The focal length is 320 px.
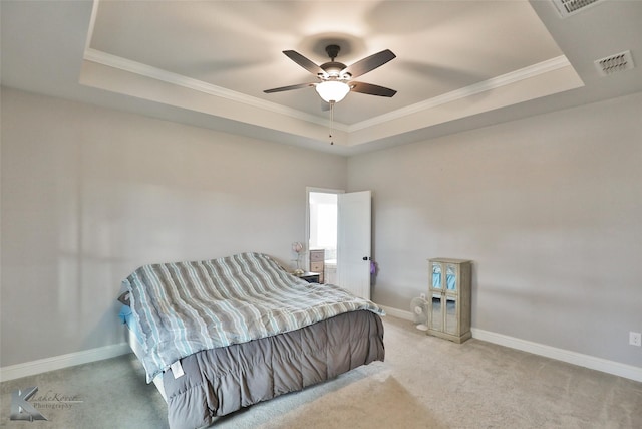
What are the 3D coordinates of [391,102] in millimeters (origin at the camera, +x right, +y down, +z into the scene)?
(893, -1406, 4004)

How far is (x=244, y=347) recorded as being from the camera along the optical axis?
7.89ft

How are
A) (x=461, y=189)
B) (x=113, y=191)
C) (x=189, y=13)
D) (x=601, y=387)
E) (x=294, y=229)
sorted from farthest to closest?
(x=294, y=229), (x=461, y=189), (x=113, y=191), (x=601, y=387), (x=189, y=13)

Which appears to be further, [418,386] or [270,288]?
[270,288]

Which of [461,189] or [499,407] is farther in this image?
[461,189]

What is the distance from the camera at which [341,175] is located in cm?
571

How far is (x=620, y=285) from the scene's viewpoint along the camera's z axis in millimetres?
3045

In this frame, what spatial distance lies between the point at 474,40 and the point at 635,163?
1.97 meters

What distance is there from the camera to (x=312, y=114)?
4469 millimetres

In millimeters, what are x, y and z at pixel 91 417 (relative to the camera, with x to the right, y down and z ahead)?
(-1680, 1485, 2324)

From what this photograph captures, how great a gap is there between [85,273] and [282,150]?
2920 mm

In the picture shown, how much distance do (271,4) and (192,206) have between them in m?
2.56

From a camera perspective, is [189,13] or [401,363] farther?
[401,363]

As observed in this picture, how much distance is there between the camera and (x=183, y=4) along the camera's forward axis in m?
2.23

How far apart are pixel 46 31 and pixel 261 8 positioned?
143cm

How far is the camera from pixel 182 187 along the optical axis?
3.91 metres

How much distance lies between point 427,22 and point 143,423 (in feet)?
11.8

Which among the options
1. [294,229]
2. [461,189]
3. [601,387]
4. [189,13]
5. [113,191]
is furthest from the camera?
[294,229]

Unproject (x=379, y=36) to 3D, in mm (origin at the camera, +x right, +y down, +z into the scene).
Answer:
(481, -1455, 2598)

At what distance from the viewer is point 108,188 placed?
3418 millimetres

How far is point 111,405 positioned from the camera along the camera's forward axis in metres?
2.48

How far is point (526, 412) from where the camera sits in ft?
7.95

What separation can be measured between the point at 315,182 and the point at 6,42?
3.79m
